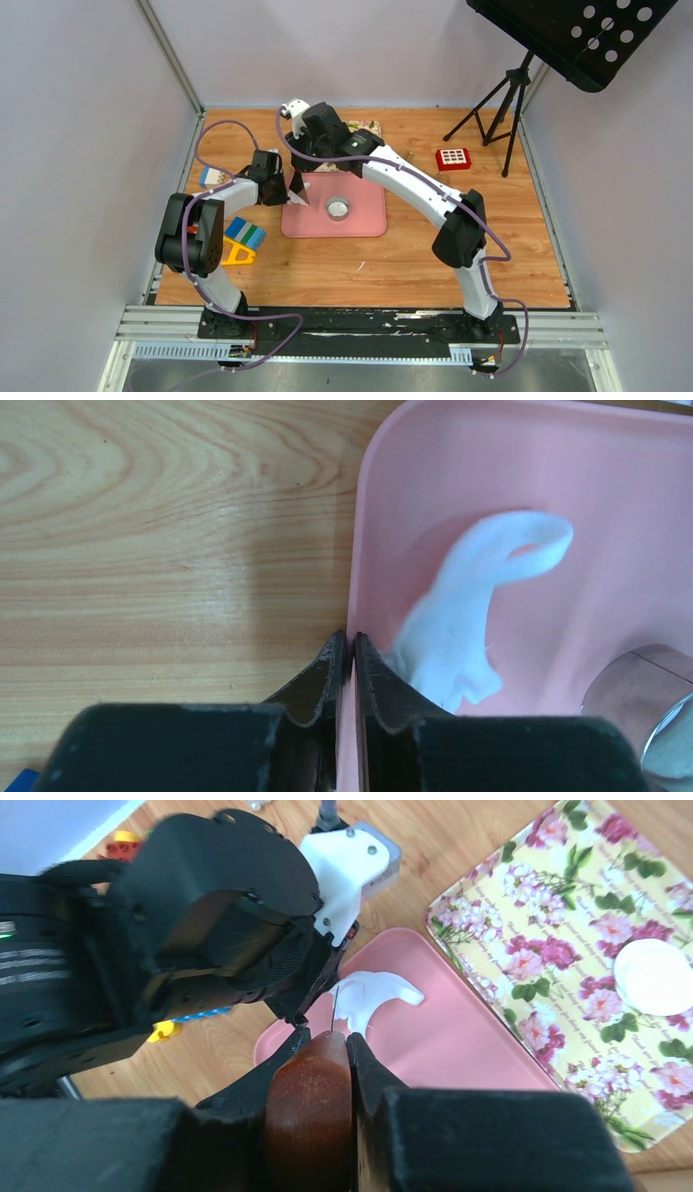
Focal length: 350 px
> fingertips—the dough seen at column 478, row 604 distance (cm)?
5.7 cm.
